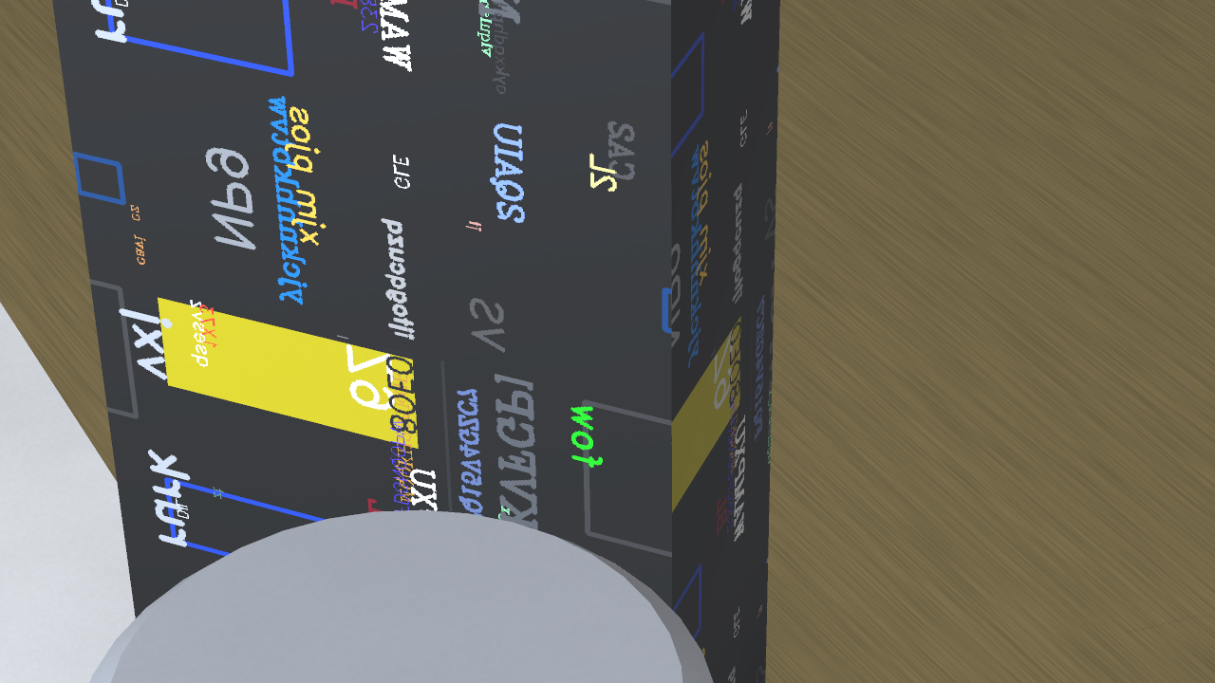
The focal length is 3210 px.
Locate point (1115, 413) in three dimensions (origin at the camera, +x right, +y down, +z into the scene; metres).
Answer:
(0.093, 0.013, 0.586)

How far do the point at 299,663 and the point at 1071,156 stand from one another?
321 millimetres

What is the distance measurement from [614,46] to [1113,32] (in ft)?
0.995

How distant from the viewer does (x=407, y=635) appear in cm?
37.4

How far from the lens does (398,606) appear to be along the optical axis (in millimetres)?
378

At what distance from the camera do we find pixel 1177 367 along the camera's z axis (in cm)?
59.6

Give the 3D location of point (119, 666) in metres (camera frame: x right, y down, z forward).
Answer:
(-0.056, 0.038, 0.370)

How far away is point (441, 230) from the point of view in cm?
44.0

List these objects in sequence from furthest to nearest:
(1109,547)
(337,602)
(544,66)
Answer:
(1109,547) > (544,66) > (337,602)

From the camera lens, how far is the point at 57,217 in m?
0.641

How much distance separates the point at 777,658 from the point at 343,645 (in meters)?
0.172

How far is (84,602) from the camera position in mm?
547

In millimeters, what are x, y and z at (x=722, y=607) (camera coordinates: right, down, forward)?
(18, 41, 490)

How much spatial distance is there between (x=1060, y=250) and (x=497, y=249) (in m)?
0.215

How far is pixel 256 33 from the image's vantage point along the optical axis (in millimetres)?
434

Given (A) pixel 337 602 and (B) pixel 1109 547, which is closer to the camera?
(A) pixel 337 602

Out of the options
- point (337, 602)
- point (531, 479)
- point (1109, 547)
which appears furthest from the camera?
point (1109, 547)

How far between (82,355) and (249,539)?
124 mm

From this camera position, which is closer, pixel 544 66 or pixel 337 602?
pixel 337 602

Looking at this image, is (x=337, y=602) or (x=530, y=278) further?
(x=530, y=278)

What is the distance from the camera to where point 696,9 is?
414 millimetres

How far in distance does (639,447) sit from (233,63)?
0.077 m

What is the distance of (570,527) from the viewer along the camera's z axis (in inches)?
18.23
